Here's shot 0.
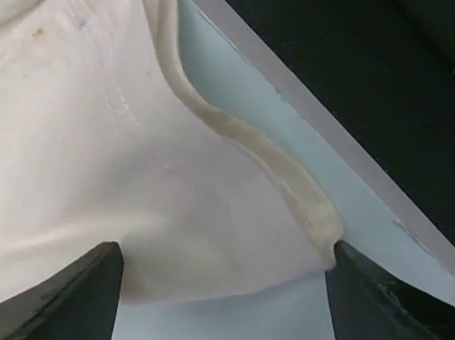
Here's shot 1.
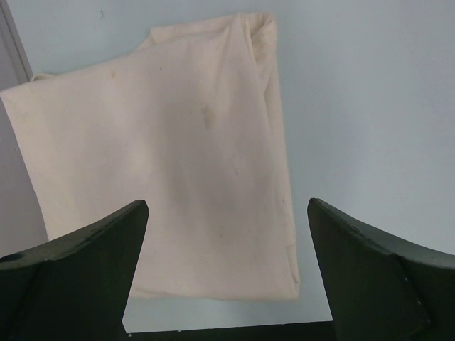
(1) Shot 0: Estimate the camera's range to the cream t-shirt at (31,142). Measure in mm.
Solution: 148 millimetres
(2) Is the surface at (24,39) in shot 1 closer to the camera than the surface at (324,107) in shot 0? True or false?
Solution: False
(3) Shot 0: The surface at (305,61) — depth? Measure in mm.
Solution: 135 millimetres
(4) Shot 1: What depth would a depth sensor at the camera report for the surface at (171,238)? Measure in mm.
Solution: 254 millimetres
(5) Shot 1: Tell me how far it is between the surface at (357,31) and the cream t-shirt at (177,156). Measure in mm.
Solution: 168 millimetres
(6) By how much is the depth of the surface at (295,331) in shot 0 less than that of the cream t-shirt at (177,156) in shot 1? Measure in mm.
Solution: 69 millimetres
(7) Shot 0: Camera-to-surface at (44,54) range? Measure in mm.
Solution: 134 millimetres
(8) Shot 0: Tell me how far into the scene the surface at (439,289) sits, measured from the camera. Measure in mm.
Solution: 151 millimetres
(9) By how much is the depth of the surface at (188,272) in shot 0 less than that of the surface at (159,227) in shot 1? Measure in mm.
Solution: 102 millimetres
